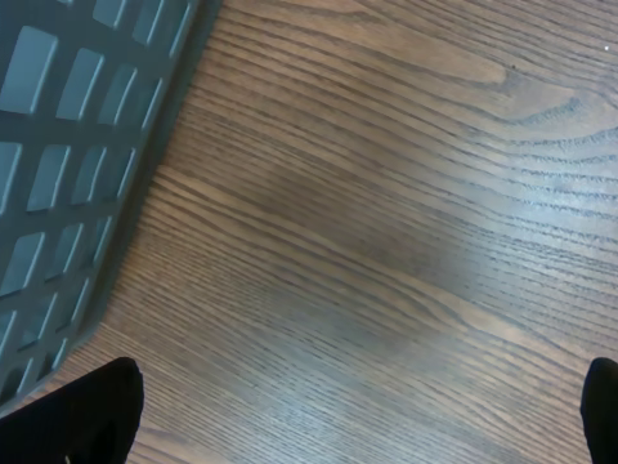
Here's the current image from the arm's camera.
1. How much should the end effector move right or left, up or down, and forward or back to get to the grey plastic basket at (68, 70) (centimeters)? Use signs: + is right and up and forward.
(-9.9, 6.0, 8.3)
